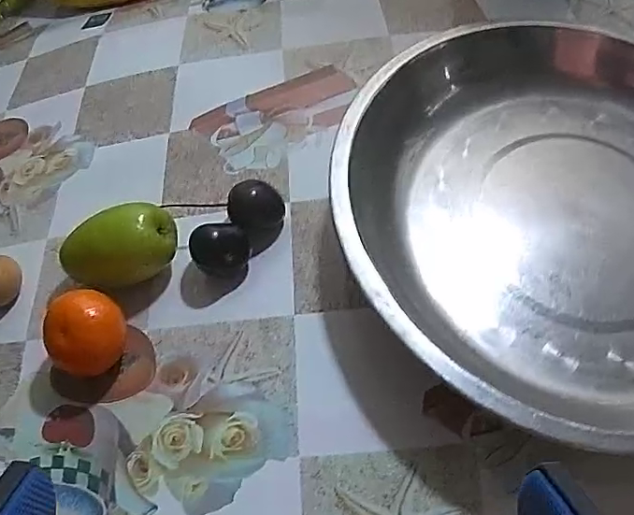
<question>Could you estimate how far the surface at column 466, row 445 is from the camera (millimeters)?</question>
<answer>201 millimeters</answer>
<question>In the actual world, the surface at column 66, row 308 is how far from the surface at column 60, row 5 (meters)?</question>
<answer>0.357 meters</answer>
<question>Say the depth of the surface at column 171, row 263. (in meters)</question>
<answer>0.265 meters</answer>
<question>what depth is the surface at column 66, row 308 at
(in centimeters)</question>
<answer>21.9 centimeters</answer>
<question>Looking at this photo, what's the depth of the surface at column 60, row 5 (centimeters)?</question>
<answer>44.2 centimeters</answer>
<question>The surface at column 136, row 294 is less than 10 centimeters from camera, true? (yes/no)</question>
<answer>No</answer>
